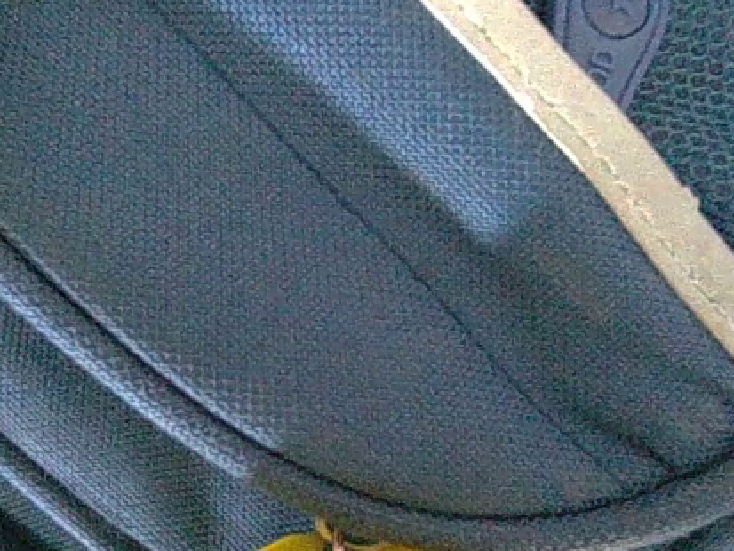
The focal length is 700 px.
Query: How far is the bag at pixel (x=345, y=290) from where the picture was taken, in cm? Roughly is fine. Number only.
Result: 8
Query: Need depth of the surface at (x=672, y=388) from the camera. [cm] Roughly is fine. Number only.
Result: 8
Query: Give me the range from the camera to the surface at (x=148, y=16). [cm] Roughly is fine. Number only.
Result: 8
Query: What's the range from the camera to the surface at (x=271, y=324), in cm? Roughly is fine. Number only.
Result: 8
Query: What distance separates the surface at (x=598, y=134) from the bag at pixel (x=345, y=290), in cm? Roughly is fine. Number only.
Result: 3
